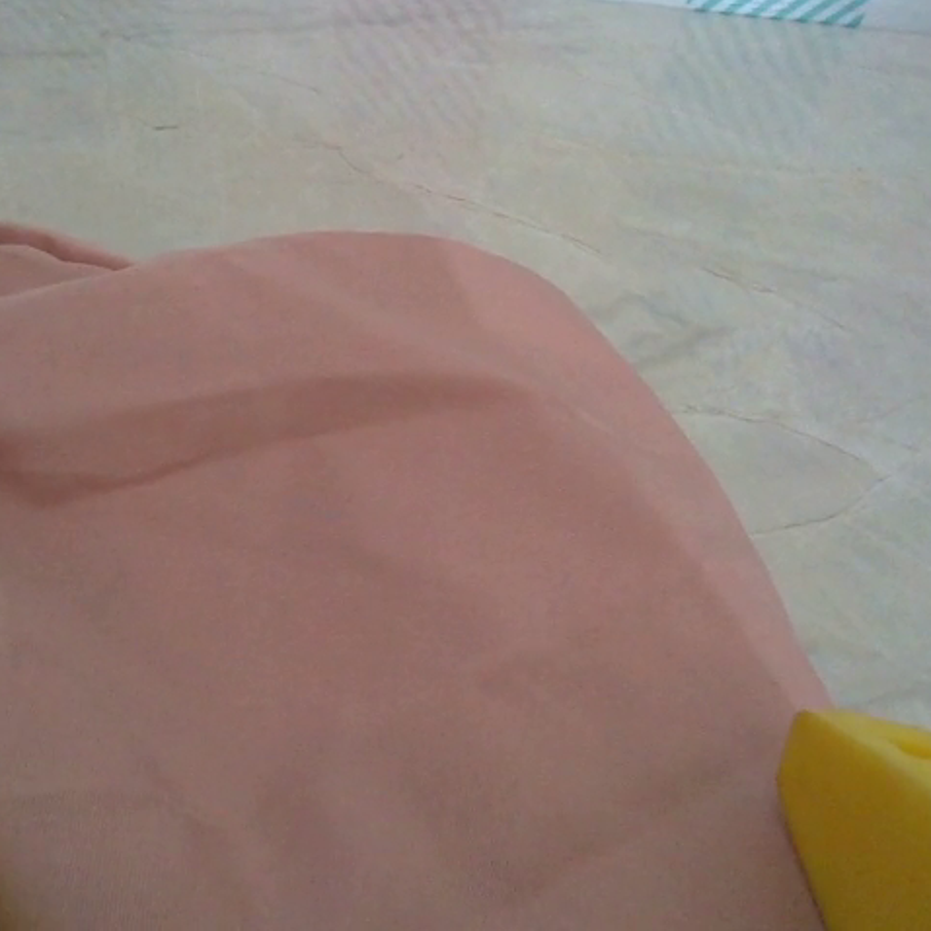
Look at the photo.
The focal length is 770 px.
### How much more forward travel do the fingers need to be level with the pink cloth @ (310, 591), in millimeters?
32 millimeters.

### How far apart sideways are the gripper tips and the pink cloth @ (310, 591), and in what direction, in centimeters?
1.4 centimeters left.

